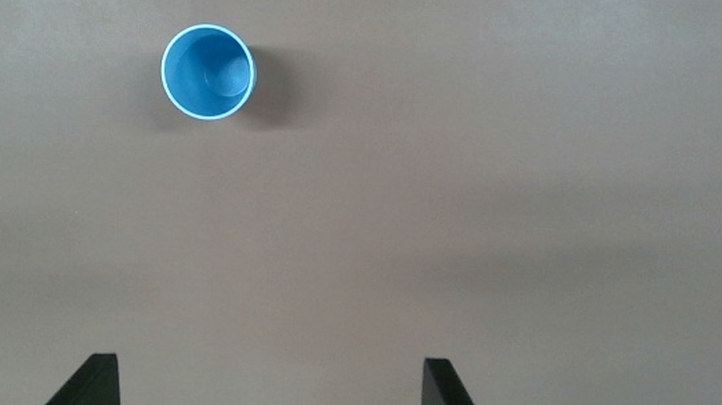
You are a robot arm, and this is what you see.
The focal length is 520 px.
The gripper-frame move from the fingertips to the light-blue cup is 90 mm to the left, 133 mm up and 377 mm forward.
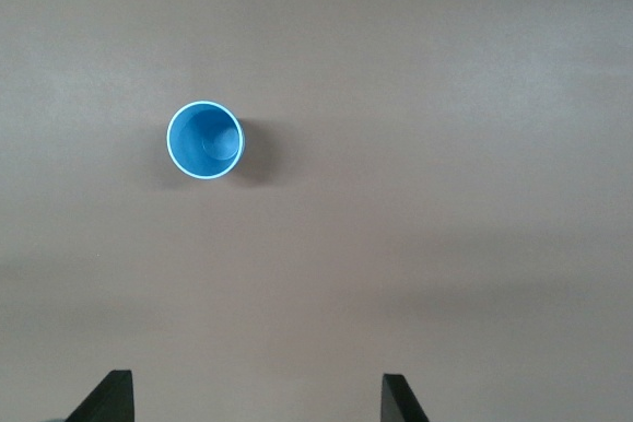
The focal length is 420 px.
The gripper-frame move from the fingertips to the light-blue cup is 90 mm to the left, 133 mm up and 378 mm forward.
